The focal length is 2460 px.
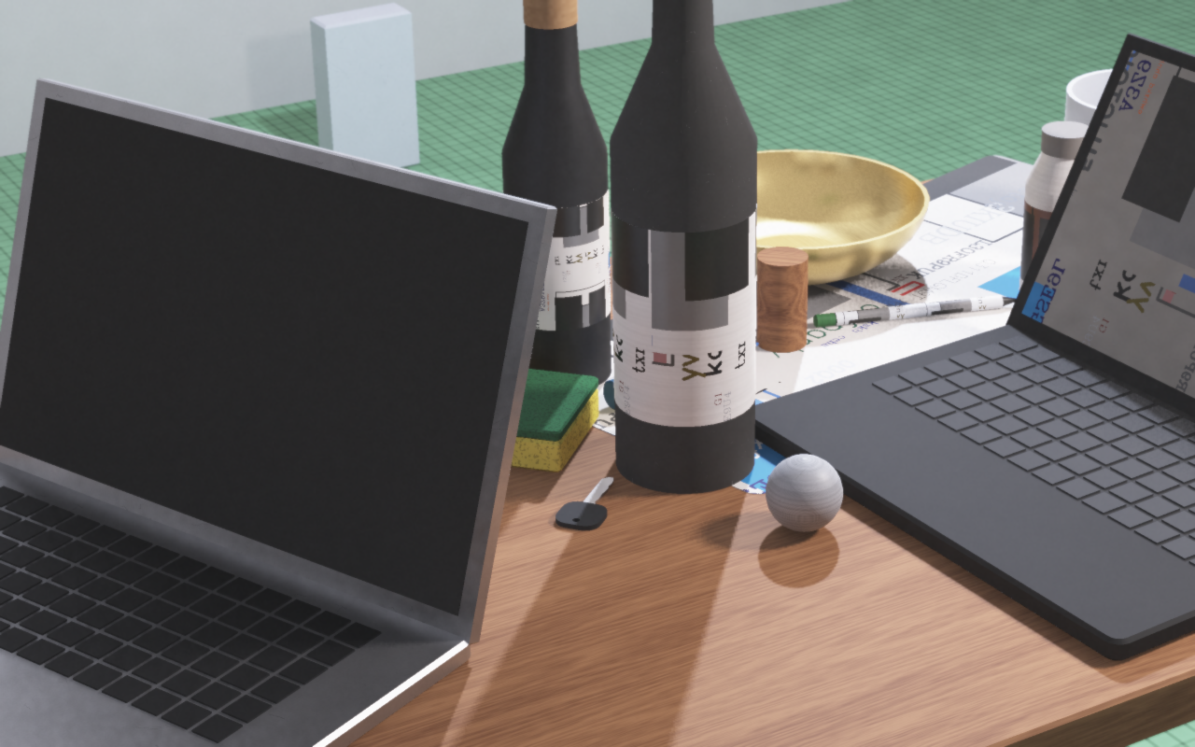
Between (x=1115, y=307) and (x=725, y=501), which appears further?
(x=1115, y=307)

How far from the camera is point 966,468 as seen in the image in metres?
1.303

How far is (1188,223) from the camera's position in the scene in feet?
4.522

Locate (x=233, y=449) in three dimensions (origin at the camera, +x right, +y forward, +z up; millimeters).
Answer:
(-183, 1237, -38)

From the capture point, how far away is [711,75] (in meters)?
1.231

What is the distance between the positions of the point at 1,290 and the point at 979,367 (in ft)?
7.324

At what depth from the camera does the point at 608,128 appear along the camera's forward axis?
3.926m

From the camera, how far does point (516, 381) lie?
1.139 metres

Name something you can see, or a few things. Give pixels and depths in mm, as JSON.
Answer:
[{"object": "bottle", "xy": [567, 179], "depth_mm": 1366}, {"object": "cylinder", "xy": [781, 299], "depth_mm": 1450}]

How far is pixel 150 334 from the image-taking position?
4.155ft

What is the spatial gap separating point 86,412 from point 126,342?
0.048 meters

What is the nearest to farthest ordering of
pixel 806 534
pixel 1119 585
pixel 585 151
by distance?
1. pixel 1119 585
2. pixel 806 534
3. pixel 585 151

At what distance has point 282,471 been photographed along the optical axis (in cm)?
121.9

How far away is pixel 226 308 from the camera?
1237 mm

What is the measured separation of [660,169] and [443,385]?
0.165m

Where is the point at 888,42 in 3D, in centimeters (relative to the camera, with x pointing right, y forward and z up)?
(50.8, 429.3, 57.8)

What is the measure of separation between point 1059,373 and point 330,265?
0.447m

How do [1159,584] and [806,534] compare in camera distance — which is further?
[806,534]
